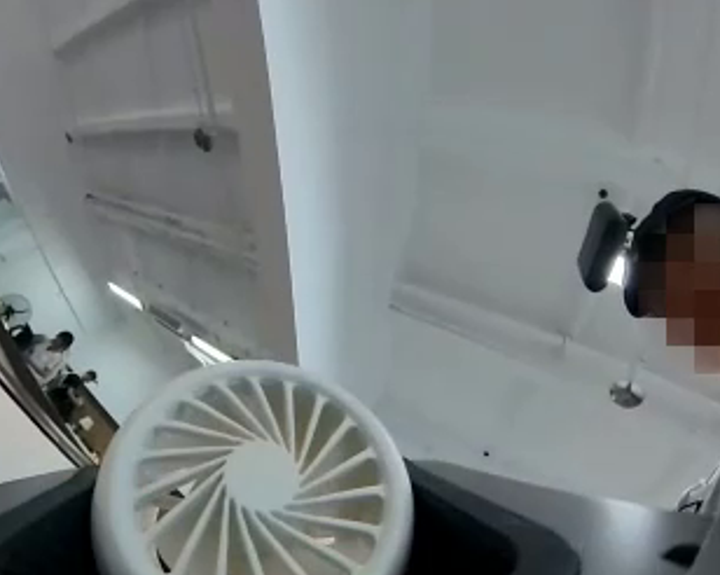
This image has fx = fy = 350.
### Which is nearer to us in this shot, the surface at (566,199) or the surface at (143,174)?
The surface at (566,199)

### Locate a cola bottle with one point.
Not in view

